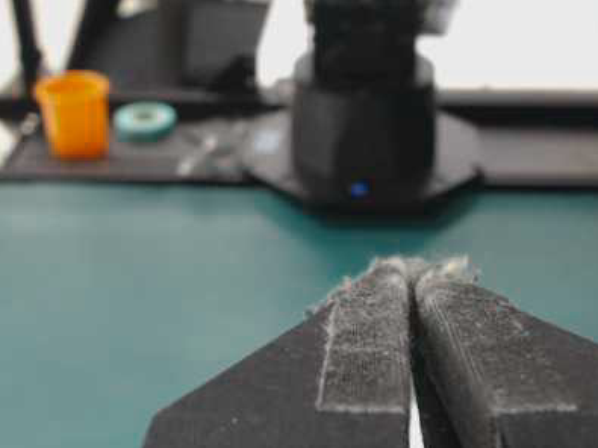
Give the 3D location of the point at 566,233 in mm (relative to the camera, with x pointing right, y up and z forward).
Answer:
(206, -7, 750)

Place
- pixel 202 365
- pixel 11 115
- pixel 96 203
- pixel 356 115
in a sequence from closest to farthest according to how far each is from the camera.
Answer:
pixel 202 365 → pixel 356 115 → pixel 96 203 → pixel 11 115

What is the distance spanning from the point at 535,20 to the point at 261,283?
590 mm

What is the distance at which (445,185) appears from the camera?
0.740 meters

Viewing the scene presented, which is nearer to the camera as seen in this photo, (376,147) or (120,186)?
(376,147)

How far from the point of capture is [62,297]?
676mm

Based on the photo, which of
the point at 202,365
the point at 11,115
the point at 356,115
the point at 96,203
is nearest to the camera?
the point at 202,365

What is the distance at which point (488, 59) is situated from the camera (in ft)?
3.332

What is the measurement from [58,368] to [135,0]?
43.49 inches

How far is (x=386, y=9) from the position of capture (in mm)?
673

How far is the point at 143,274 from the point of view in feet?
2.303

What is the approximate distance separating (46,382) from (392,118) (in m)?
0.303

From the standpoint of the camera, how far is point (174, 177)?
0.804 metres

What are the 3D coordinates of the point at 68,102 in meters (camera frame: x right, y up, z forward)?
(-0.185, 0.098, 0.805)

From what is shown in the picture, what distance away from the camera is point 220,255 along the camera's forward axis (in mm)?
728

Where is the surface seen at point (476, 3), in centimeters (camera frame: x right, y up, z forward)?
(21.1, 26.2, 117.0)

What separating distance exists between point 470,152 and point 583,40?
35.5 centimetres

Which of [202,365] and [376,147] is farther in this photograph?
[376,147]

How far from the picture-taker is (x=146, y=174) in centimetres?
80.9

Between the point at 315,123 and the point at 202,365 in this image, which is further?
the point at 315,123

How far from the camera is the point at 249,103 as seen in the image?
2.890 ft

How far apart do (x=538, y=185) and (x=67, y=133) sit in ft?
1.282

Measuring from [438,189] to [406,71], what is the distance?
3.62 inches
